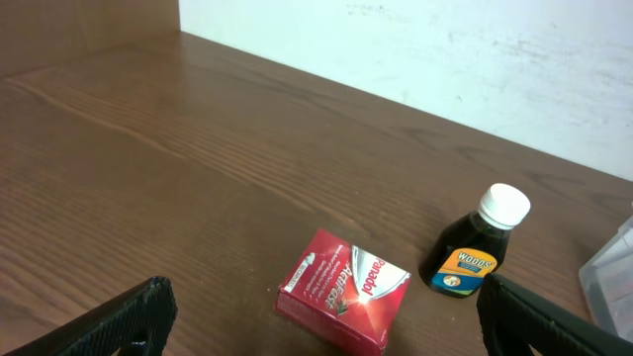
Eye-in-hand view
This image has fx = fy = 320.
Q1. Which is nearer to the fingers' tips: the red box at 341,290 or the white cap?
A1. the red box

Q2. Determine the axial distance between the fingertips and the bottle. Answer in centimetres.
A2. 13.5 cm

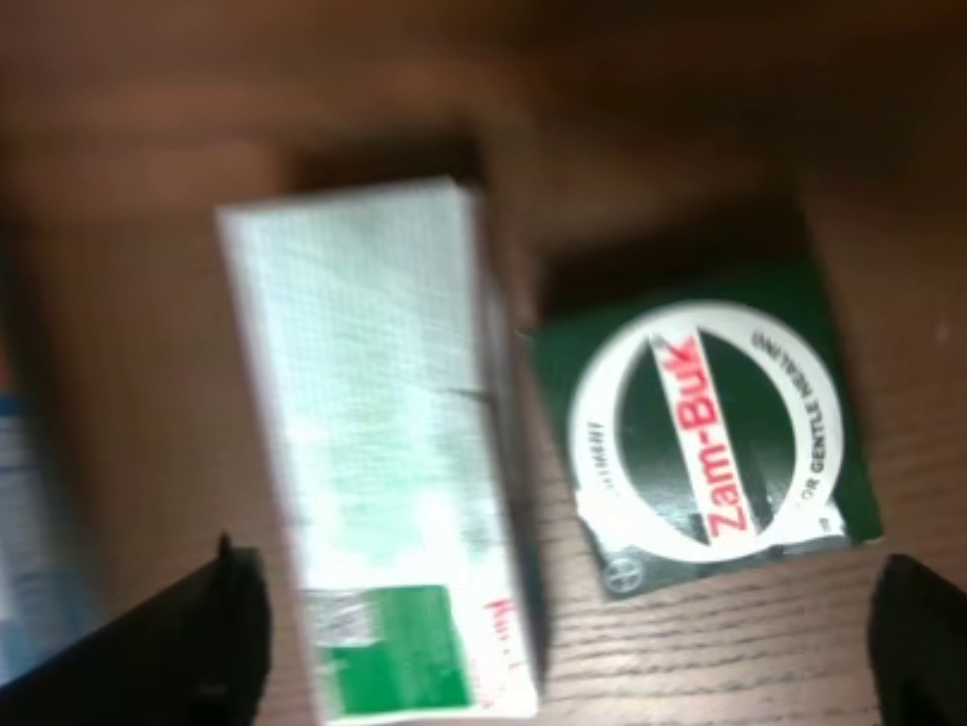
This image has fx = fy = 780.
Q3. Determine the axial distance between the fingertips and the green Zam-Buk box at 688,373. Answer in centimetres.
A3. 7.0 cm

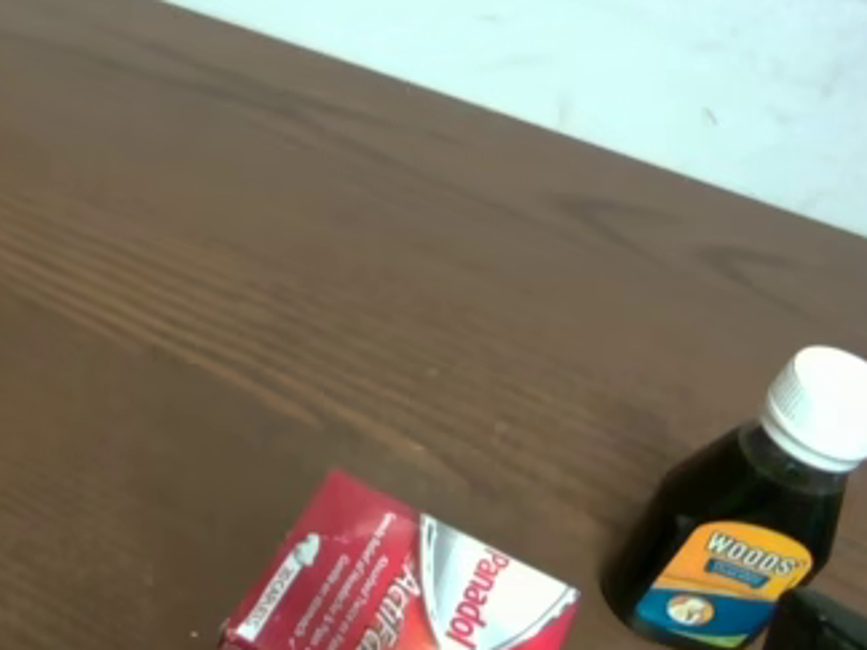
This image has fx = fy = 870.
Q4. Determine the axial distance between the fingertips and the white cap. Answer in centimetres.
A4. 12.8 cm

